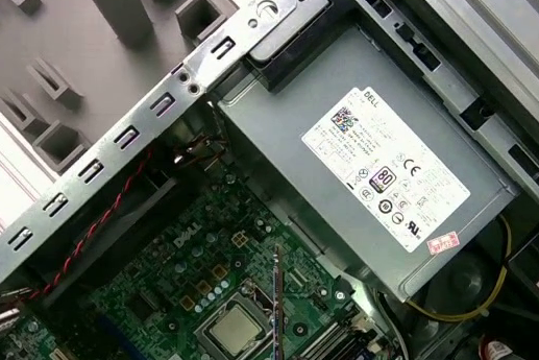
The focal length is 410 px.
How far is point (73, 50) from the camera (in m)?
0.349
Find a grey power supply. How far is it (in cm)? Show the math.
Pixel: (380, 156)
Edges: (300, 73), (459, 248)
Size in the image = sqrt((459 - 300)^2 + (248 - 73)^2) = 236 px
Real size: about 11.5 cm
Distance from the camera = focal length * real size / size in the image = 410 * 11.5 / 236 = 20.0 cm
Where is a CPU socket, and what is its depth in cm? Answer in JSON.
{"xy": [235, 333], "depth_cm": 33.5}
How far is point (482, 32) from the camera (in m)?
0.183
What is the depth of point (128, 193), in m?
0.197
